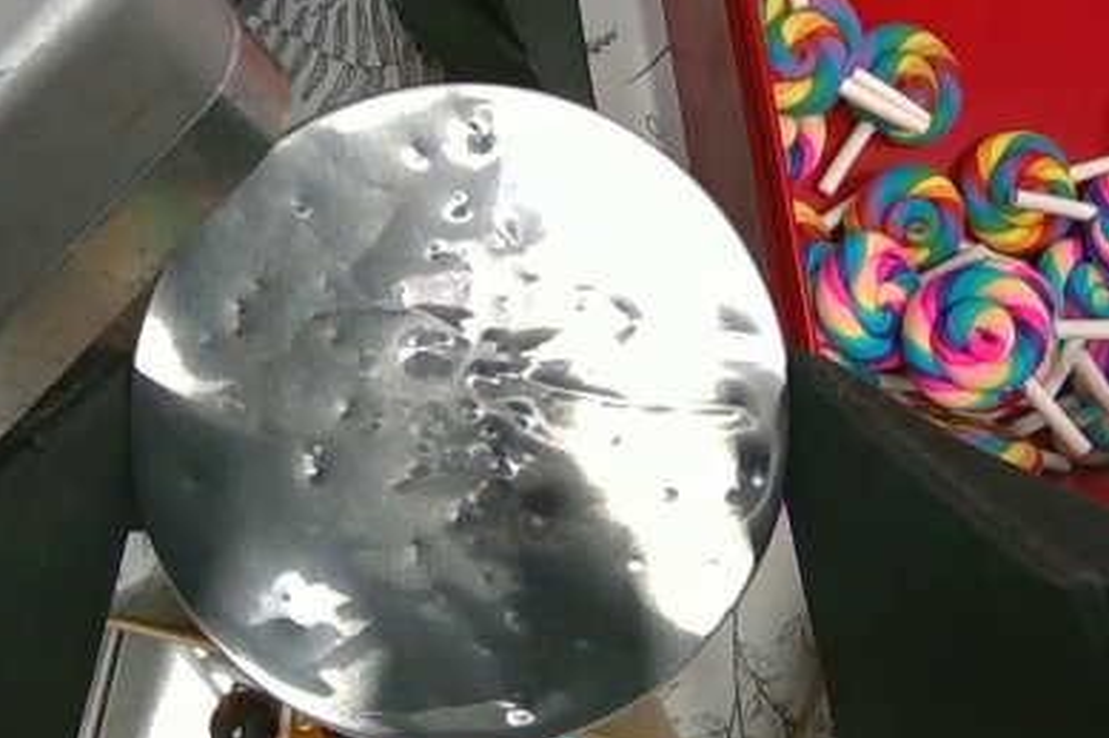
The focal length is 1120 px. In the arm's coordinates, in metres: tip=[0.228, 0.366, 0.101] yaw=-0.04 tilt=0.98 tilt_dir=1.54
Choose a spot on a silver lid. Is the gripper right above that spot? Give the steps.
Silver lid: pixel (457, 408)
Where the gripper would land: (463, 381)
Gap right in the image ≈ -0.001 m
Gap up in the image ≈ -0.003 m
Image right, in the arm's axes = (cos(yaw), sin(yaw)) = (cos(-0.04), sin(-0.04)) = (0.999, -0.040)
Image up, in the arm's axes = (-sin(yaw), cos(yaw)) = (0.040, 0.999)
Move = gap right * image right + gap up * image up = -0.001 * (0.999, -0.040) + (-0.003) * (0.040, 0.999) = (-0.001, -0.003) m
Target = tip + move = (0.228, 0.366) + (-0.001, -0.003) = (0.227, 0.363) m
Distance to move = sqrt((-0.001)^2 + (-0.003)^2) = 0.003 m
Lined up (within 0.02 m)? 0.003 < 0.02, so yes
